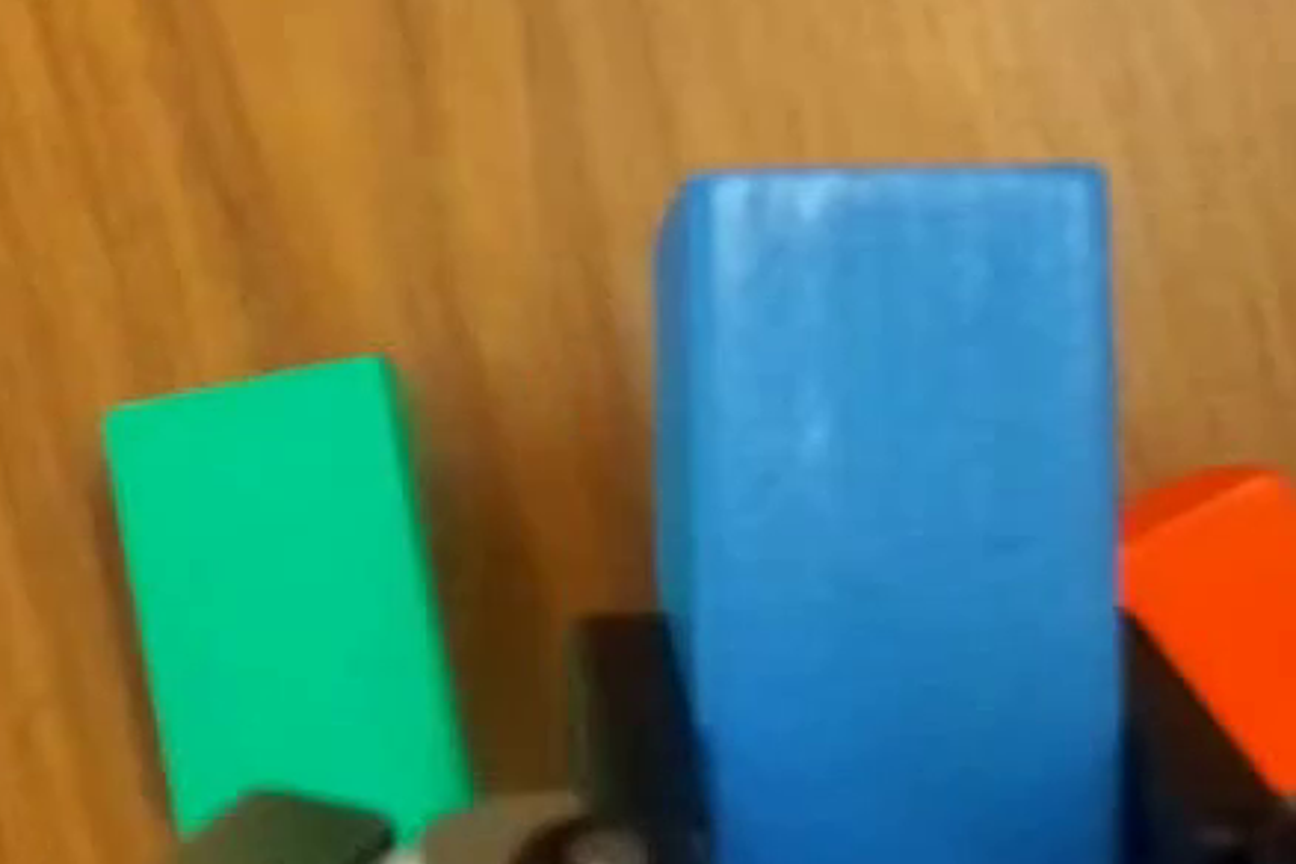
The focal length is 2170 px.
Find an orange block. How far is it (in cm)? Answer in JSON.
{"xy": [1238, 596], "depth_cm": 20.6}
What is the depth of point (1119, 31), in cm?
24.3
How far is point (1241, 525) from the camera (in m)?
0.206
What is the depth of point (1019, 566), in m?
0.154
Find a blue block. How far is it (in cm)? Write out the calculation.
Pixel: (883, 300)
Opposite edges: (667, 608), (1114, 601)
Size in pixels = √((1114 − 667)² + (608 − 601)²) = 447 px
Real size ≈ 3.2 cm
Distance = focal length × real size / size in pixels = 2170 × 3.2 / 447 = 15.5 cm
